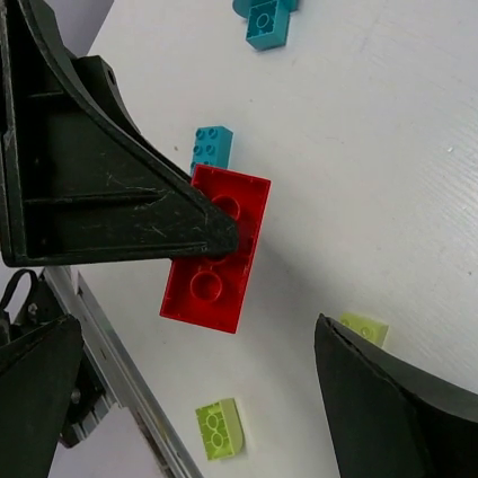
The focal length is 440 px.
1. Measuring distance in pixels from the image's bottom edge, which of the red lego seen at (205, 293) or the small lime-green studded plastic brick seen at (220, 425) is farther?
The red lego
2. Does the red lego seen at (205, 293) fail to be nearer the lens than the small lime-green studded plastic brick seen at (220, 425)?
No
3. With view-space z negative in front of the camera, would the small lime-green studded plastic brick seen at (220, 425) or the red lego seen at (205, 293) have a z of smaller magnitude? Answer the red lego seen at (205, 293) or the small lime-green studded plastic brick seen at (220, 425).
The red lego
